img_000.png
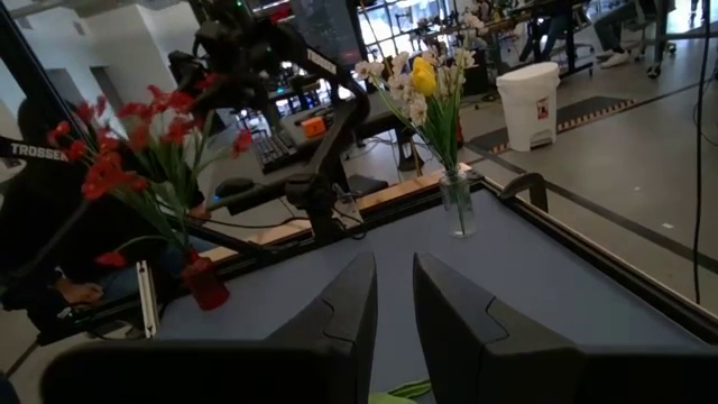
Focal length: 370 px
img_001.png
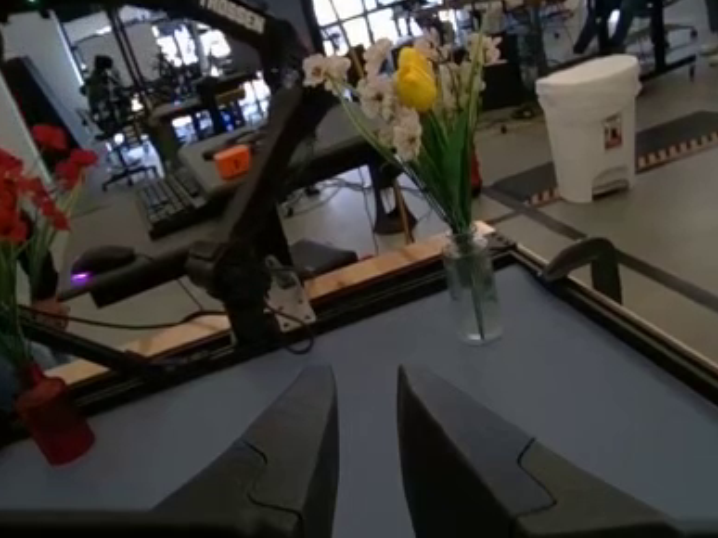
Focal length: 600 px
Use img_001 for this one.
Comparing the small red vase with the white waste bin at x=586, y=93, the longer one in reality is the white waste bin.
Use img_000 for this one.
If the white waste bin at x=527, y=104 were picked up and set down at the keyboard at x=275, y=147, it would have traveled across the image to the left.
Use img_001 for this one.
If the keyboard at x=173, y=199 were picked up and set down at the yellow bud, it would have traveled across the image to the right.
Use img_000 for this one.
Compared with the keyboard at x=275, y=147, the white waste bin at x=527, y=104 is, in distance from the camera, farther.
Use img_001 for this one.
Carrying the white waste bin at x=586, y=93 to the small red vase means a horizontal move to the left in the frame.
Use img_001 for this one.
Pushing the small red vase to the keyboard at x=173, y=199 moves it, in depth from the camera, farther
